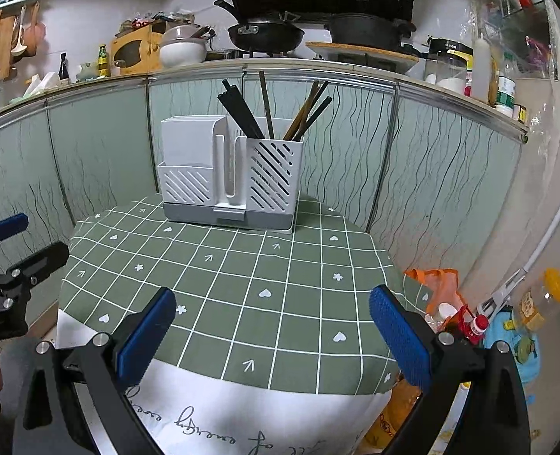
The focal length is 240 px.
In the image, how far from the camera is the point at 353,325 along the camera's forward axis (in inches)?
10.52

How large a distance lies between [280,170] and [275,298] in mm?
185

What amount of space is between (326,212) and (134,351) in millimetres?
456

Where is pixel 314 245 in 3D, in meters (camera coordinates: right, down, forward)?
(0.057, 0.030, 0.397)

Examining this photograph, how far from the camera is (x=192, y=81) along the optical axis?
2.212ft

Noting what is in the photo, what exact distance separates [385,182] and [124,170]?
934 millimetres

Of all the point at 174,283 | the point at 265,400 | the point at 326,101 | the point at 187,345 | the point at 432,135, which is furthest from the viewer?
the point at 432,135

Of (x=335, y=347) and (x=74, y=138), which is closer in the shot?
(x=335, y=347)

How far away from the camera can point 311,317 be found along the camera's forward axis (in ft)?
0.908

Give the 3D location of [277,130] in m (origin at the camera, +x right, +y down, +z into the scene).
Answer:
(-0.003, -0.167, 0.391)

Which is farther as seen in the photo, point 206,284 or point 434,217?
point 434,217

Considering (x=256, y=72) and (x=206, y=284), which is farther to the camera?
(x=256, y=72)

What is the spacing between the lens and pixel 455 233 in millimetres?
605

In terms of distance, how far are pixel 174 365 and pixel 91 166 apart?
31.01 inches

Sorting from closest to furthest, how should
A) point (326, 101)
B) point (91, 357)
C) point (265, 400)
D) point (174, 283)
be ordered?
1. point (91, 357)
2. point (265, 400)
3. point (326, 101)
4. point (174, 283)

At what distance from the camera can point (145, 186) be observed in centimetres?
92.8

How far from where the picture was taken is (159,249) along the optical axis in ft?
1.142

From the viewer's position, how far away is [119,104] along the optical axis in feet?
2.150

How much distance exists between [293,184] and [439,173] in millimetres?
467

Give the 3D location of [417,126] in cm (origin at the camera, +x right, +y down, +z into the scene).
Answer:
(36.3, -26.0, 51.2)

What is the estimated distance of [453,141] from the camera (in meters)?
0.487

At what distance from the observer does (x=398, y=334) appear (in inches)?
3.19

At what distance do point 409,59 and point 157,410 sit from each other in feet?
3.229
